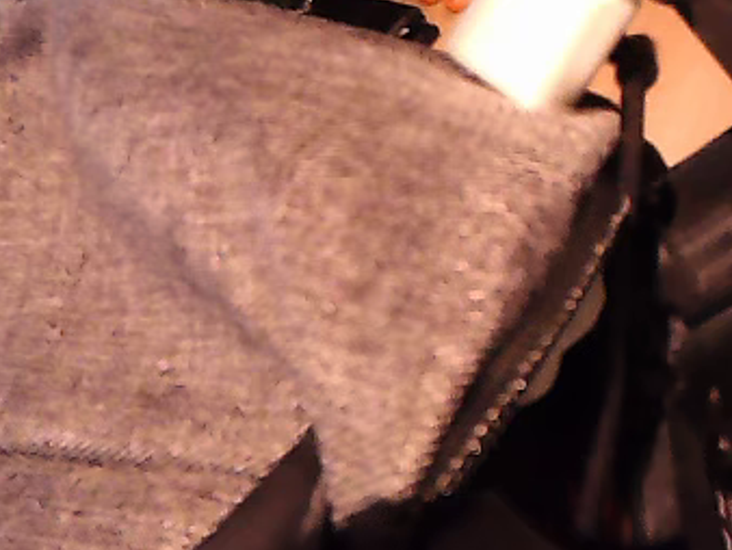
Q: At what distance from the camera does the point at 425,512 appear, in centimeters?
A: Approx. 10.1 centimeters.
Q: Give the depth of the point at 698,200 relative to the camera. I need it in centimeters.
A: Approx. 19.3 centimeters.
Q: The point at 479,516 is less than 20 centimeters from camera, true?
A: Yes.
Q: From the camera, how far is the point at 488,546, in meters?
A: Approx. 0.094 meters.
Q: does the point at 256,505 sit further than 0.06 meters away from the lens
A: Yes.
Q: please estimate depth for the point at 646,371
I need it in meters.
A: Approx. 0.186 meters.
